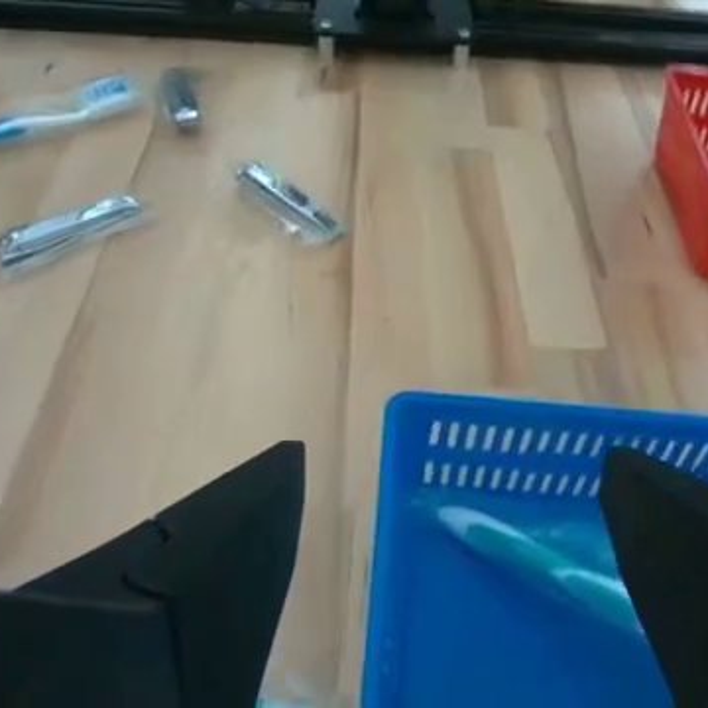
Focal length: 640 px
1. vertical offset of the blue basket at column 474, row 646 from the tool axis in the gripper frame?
Go 12.6 cm down.
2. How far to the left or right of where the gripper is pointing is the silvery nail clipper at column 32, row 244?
It comes to 20.8 cm left.
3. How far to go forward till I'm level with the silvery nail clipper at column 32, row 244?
Around 23.8 cm forward.
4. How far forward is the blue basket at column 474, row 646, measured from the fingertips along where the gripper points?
8.7 cm forward.
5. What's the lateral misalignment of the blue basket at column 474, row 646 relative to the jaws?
Roughly 1.5 cm right.
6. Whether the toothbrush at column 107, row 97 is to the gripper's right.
nope
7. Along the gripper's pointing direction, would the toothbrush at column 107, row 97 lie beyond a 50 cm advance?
nope
